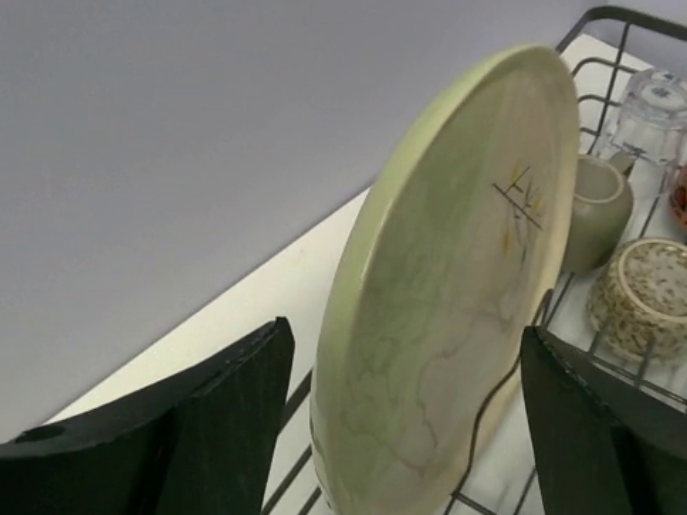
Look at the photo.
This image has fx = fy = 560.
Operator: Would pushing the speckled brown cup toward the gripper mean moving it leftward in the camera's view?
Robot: yes
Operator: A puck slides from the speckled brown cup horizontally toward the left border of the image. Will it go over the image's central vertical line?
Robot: yes
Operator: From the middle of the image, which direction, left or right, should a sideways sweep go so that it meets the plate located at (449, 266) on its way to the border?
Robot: right
